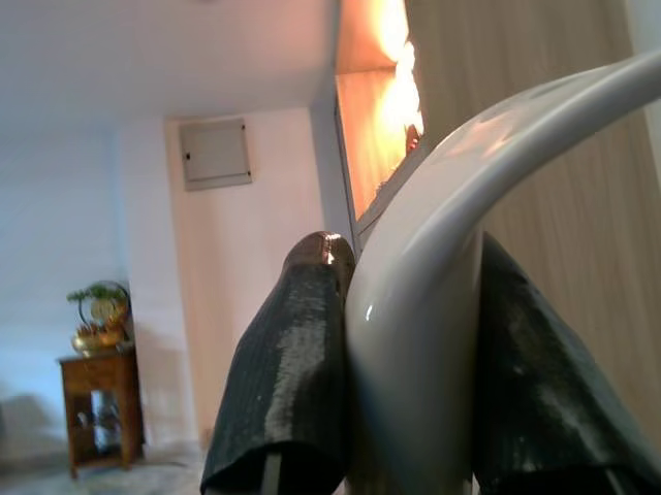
Question: What depth would a depth sensor at the camera report for the point at (578, 251), in cm? Digits only.
Answer: 83.4

Question: Measure the straight-line distance from the point at (499, 42) to the point at (321, 275). Use cm. Digits only.
Answer: 94.3

Question: Need depth of the point at (574, 208) from the camera. Use cm. Digits only.
Answer: 84.0

Question: Tell me the distance between the camera and the point at (640, 330). Use cm. Digits only.
Answer: 81.5

Question: How distant is the point at (640, 330) from the point at (639, 274), in cm? Digits only.
Answer: 10.9

Question: Estimate the distance between the camera and the point at (639, 274). Use cm. Digits only.
Answer: 81.8

Question: What's the camera's distance to the point at (321, 275), in cm? Digits only.
Answer: 6.8

Question: depth from camera for the point at (499, 42)
Use cm. Digits only.
Answer: 84.5

